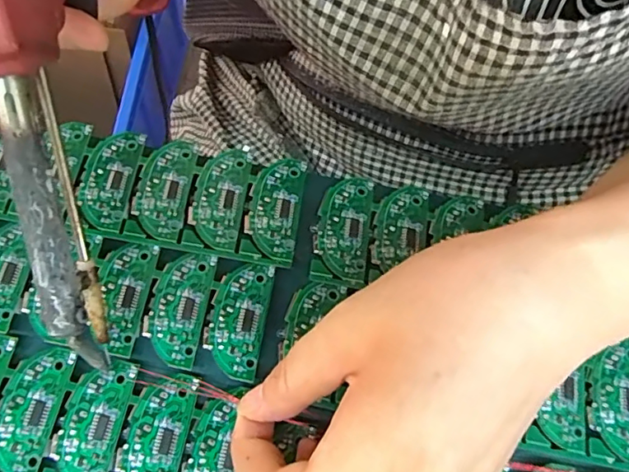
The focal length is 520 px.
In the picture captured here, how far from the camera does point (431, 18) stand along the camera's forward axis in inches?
7.67

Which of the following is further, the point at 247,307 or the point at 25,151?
the point at 247,307

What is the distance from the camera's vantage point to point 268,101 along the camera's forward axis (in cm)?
37.3

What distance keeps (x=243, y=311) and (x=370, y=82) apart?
0.107 m

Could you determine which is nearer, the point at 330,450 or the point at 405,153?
the point at 330,450

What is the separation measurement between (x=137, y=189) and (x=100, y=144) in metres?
0.027

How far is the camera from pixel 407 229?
22.9cm

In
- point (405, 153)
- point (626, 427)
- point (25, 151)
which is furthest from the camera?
point (405, 153)

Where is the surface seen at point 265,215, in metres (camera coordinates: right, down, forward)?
(-0.021, -0.009, 0.224)

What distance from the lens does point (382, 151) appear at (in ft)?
1.088

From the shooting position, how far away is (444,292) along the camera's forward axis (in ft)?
0.484

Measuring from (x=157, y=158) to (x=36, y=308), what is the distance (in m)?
0.080

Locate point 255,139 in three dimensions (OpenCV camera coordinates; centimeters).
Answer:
(-4.2, -6.8, 37.2)

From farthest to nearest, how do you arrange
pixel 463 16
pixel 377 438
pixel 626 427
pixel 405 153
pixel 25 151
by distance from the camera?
pixel 405 153, pixel 626 427, pixel 463 16, pixel 25 151, pixel 377 438

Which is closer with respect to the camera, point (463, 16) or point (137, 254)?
point (463, 16)

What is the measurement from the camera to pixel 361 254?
0.223 meters

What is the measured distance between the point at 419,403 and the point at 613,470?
0.396 feet

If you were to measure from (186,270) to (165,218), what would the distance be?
2.4 centimetres

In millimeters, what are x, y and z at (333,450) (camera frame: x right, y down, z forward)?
(5, 54, 132)

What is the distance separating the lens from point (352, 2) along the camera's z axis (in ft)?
0.650

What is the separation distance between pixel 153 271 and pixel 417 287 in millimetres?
112

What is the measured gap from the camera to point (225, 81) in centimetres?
40.3

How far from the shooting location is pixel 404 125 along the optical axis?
1.024ft
